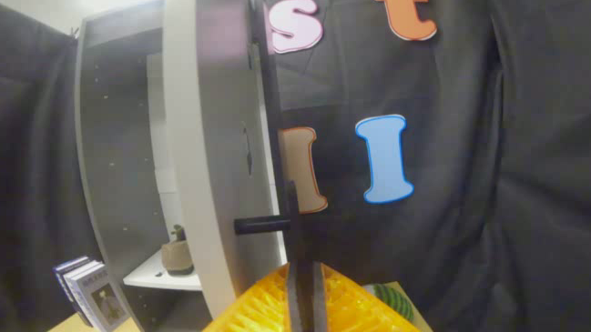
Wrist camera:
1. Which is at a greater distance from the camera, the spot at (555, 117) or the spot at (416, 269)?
The spot at (416, 269).
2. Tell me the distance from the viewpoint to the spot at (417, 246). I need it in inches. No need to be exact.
40 in.
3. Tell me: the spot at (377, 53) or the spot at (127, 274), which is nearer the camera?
The spot at (127, 274).
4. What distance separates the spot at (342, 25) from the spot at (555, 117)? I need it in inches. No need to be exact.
31 in.
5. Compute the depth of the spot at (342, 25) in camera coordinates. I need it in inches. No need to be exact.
36 in.
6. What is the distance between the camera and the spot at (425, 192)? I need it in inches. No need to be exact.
38 in.
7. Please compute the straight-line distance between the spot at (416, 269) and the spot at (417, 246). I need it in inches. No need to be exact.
5 in.
